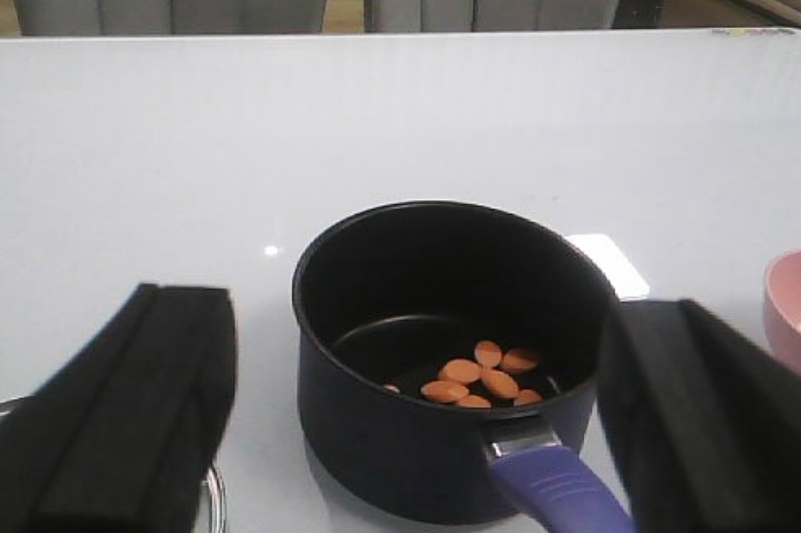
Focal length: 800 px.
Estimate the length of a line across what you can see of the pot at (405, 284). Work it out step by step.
Real size ≈ 17.4 cm
Edge pixels: (442, 203), (476, 522)
Apparent size = √((476 − 442)² + (522 − 203)²) = 321 px
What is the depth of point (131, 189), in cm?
62.5
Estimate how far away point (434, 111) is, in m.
0.805
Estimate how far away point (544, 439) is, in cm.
34.1
